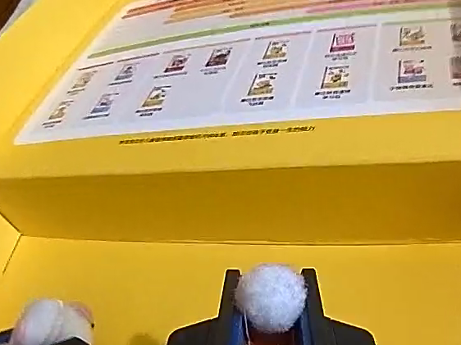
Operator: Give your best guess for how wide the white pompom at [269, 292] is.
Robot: Looks like 15 mm.
